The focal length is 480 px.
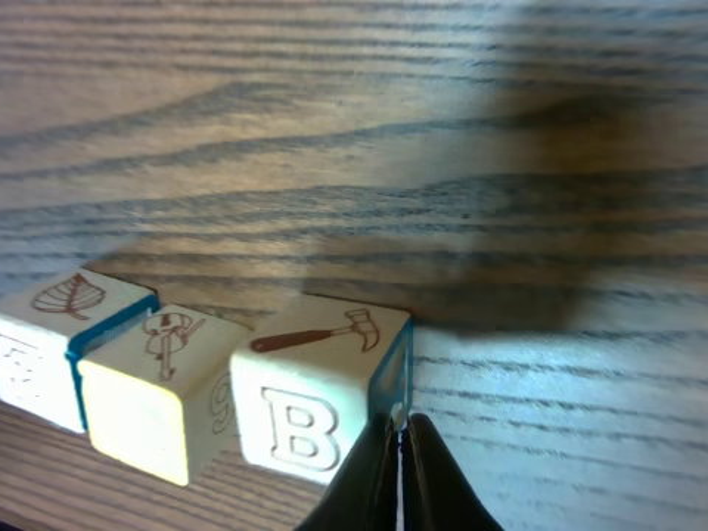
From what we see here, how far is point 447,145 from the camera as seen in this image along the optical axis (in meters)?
0.10

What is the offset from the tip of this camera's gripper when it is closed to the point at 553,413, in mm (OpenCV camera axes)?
(39, 1, 14)

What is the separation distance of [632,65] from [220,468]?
0.538 feet

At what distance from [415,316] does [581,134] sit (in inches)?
2.12

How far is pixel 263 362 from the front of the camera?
0.321 ft

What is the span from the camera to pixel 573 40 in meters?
0.08

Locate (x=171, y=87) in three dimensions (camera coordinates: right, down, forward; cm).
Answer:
(-4.3, -4.2, 11.7)

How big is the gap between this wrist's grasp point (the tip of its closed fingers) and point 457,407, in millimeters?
30

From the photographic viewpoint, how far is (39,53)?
0.13 m

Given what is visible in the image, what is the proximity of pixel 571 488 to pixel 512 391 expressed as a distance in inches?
1.21

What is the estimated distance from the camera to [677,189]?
0.08 meters

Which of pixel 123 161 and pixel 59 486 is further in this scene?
pixel 59 486

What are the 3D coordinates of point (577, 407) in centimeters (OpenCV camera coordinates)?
(5.2, 3.3, 10.6)

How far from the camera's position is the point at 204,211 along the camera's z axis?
12.7 cm

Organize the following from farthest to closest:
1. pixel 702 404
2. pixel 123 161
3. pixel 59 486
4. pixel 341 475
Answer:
pixel 59 486 → pixel 123 161 → pixel 702 404 → pixel 341 475

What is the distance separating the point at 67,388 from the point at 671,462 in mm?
146

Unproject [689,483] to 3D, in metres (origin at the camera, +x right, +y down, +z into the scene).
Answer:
(0.076, 0.050, 0.102)

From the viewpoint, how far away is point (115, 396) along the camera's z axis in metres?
0.12

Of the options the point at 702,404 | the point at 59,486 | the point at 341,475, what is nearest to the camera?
the point at 341,475

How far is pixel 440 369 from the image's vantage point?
0.382ft

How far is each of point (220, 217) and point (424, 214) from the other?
54mm

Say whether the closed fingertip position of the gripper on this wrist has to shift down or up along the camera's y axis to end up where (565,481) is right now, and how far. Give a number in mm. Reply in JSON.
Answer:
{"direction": "down", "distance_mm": 20}

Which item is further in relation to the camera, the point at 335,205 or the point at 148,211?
the point at 148,211

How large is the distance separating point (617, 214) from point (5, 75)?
157 mm

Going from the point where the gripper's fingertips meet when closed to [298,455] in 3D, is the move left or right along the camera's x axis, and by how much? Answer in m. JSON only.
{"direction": "left", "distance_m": 0.020}

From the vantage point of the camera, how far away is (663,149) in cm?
8.1

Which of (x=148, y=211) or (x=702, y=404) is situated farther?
(x=148, y=211)
